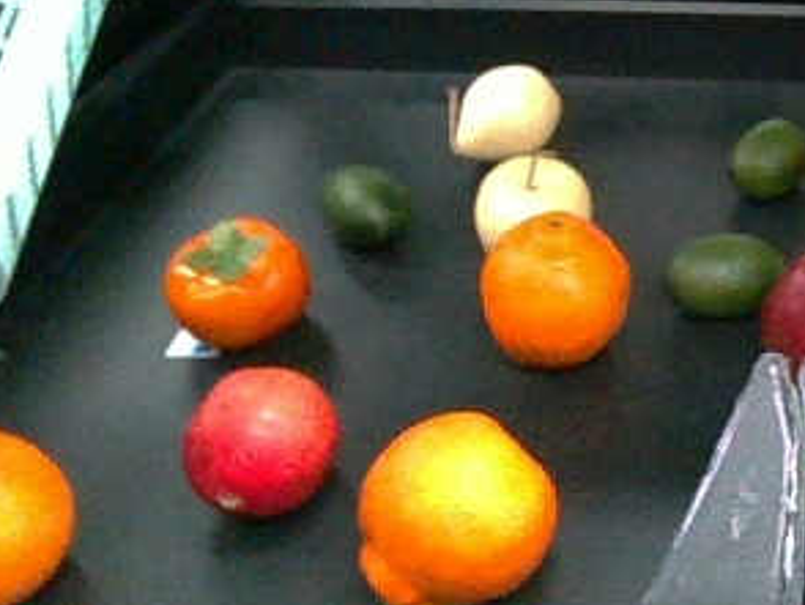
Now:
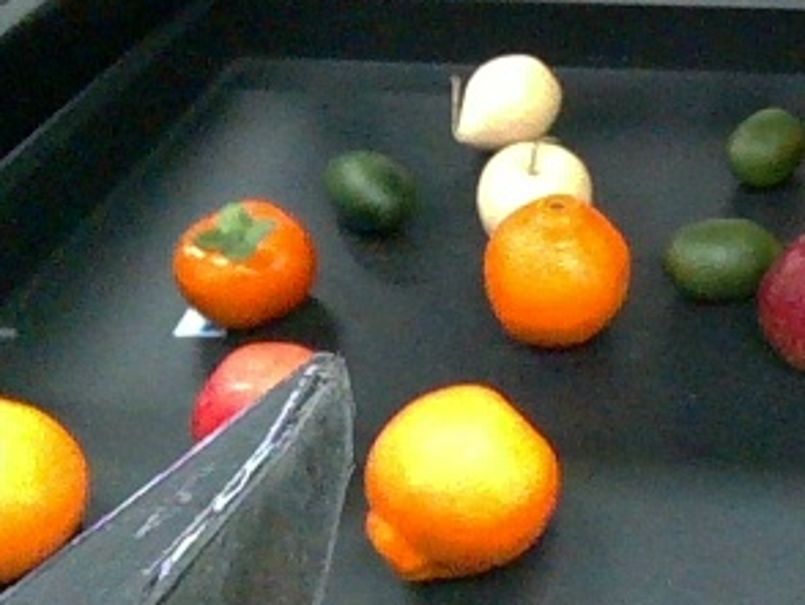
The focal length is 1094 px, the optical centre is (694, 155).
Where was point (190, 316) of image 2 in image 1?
[181, 336]
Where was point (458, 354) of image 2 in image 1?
[455, 375]
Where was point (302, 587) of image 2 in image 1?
on the gripper
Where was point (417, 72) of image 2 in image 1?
[414, 82]
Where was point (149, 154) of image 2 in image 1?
[142, 168]
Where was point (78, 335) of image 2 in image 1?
[67, 356]
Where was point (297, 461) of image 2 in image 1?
on the gripper
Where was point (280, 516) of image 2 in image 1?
on the gripper
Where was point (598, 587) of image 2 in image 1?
out of view
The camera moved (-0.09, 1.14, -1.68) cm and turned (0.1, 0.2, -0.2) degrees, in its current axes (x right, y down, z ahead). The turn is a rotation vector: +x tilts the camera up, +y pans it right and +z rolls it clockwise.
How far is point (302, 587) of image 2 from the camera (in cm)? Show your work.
Same point in image 1: it moves with the camera, so can't triangulate
Depth ≈ 9.1 cm
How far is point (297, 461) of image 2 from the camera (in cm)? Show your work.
Same point in image 1: it moves with the camera, so can't triangulate
Depth ≈ 8.8 cm
